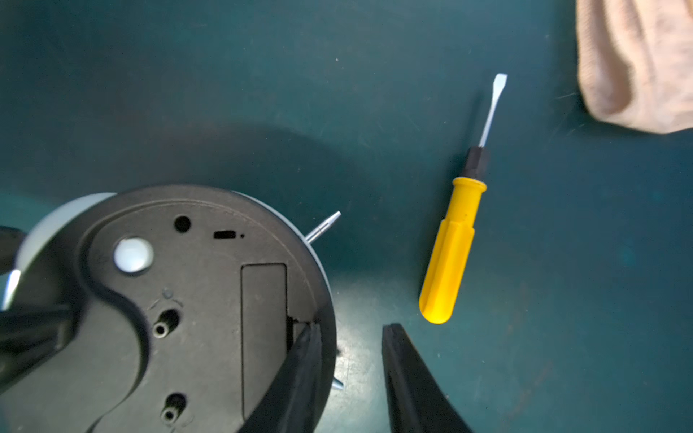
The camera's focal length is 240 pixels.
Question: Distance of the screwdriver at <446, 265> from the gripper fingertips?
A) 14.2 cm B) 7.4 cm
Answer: B

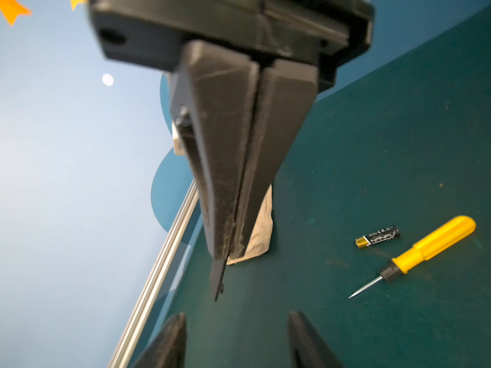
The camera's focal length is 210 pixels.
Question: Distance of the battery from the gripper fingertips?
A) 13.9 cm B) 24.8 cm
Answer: B

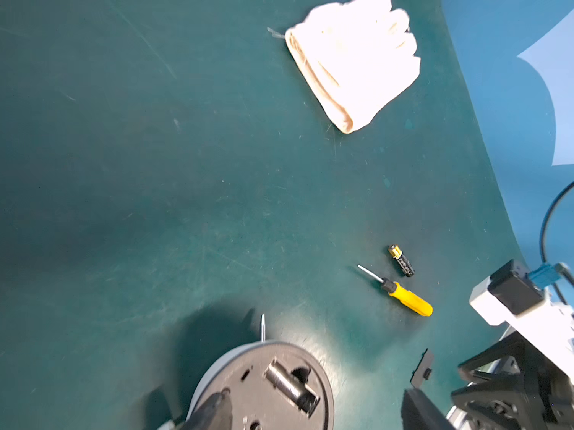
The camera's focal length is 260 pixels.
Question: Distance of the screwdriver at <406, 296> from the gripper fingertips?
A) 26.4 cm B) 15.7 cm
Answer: A

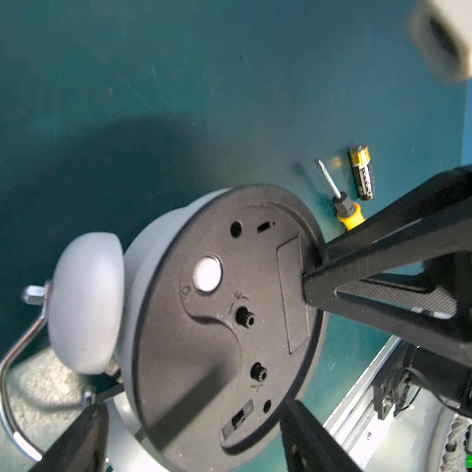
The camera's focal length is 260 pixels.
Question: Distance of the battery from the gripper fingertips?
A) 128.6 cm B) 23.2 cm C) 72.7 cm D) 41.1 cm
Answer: B

